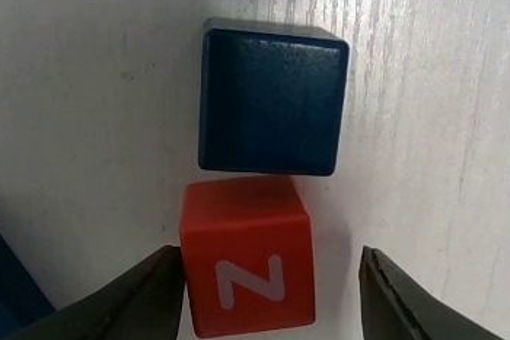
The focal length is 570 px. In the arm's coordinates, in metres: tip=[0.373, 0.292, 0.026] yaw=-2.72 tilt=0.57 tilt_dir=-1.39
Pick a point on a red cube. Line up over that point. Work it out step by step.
Red cube: at (248, 275)
Spot straight below the gripper: (270, 261)
Gap right in the picture ≈ -0.006 m
Gap up in the picture ≈ 0.005 m (as if seen from straight overhead; perspective puts the point's pixel below the landing spot)
Picture right, in the arm's axes = (cos(yaw), sin(yaw)) = (cos(-2.72), sin(-2.72)) = (-0.912, -0.409)
Picture up, in the arm's axes = (-sin(yaw), cos(yaw)) = (0.409, -0.912)
Move = gap right × picture right + gap up × picture up = -0.006 × (-0.912, -0.409) + 0.005 × (0.409, -0.912) = (0.008, -0.002) m
Goal = tip + move = (0.373, 0.292) + (0.008, -0.002) = (0.381, 0.290) m
Distance to move = √(0.008² + (-0.002)²) = 0.008 m
Lined up before the move (within 0.02 m)? 0.008 < 0.02, so yes
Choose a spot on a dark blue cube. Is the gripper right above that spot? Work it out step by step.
Dark blue cube: at (273, 101)
Spot straight below the gripper: (270, 261)
Gap right in the picture ≈ -0.001 m
Gap up in the picture ≈ 0.045 m
Picture right, in the arm's axes = (cos(yaw), sin(yaw)) = (cos(-2.72), sin(-2.72)) = (-0.912, -0.409)
Picture up, in the arm's axes = (-sin(yaw), cos(yaw)) = (0.409, -0.912)
Move = gap right × picture right + gap up × picture up = -0.001 × (-0.912, -0.409) + 0.045 × (0.409, -0.912) = (0.019, -0.041) m
Goal = tip + move = (0.373, 0.292) + (0.019, -0.041) = (0.392, 0.251) m
Distance to move = √(0.019² + (-0.041)²) = 0.045 m
Lined up (within 0.02 m)? 0.045 ≥ 0.02, so no
